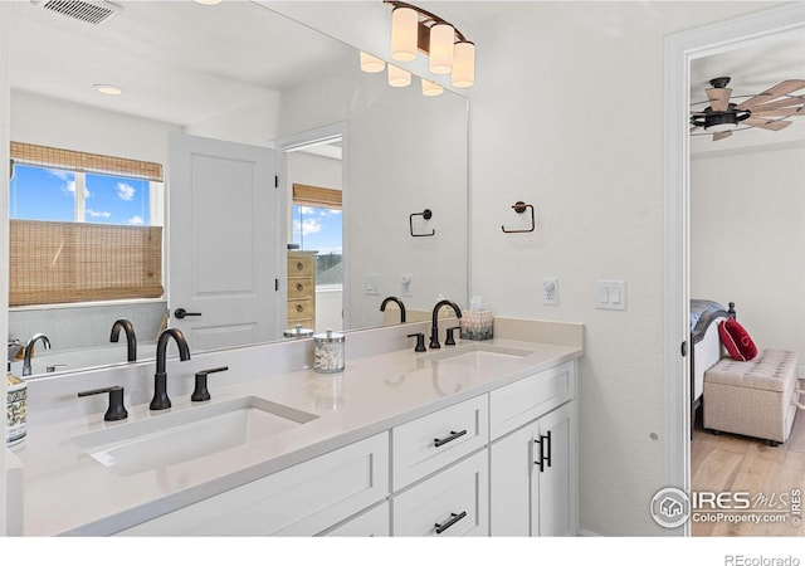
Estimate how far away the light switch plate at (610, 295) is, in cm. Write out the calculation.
Edge pixels: (594, 295), (626, 295)
True size ≈ 12.6 cm
Size in the image = 626 − 594 = 32 px
Focal length ≈ 510 px
Depth = focal length × true size ÷ size in the image = 510 × 12.6 ÷ 32 = 200.8 cm
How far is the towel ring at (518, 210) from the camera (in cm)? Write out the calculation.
Edge pixels: (500, 226), (535, 226)
True size ≈ 15.6 cm
Size in the image = 535 − 500 = 35 px
Depth = focal length × true size ÷ size in the image = 510 × 15.6 ÷ 35 = 227.3 cm
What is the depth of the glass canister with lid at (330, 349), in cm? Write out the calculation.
Edge pixels: (328, 329), (328, 373)
True size ≈ 14.8 cm
Size in the image = 373 − 329 = 44 px
Depth = focal length × true size ÷ size in the image = 510 × 14.8 ÷ 44 = 171.5 cm
